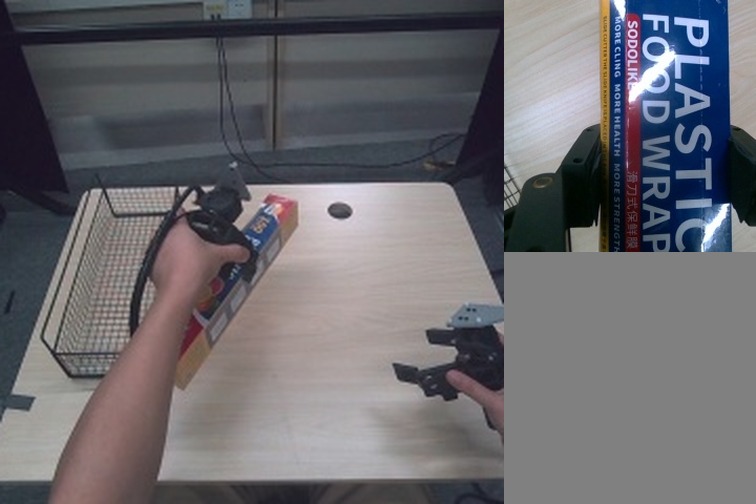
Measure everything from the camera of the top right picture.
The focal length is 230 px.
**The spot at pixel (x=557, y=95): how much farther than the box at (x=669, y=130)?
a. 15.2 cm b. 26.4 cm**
a

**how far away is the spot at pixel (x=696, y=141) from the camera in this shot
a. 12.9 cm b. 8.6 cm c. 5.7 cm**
b

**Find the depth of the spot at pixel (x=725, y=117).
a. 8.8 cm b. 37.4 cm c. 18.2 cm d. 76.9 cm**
a

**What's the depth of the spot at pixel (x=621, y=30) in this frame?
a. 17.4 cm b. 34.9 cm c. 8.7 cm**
c

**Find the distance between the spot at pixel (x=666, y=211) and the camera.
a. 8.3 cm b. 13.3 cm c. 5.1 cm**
a

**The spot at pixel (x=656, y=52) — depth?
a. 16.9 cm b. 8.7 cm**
b

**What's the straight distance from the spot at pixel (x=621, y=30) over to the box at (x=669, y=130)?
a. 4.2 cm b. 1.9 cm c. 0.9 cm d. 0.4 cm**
a

